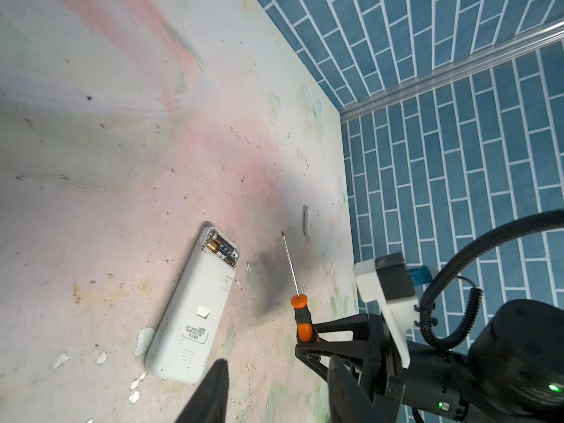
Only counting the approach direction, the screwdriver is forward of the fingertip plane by 119 mm.
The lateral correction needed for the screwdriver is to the right.
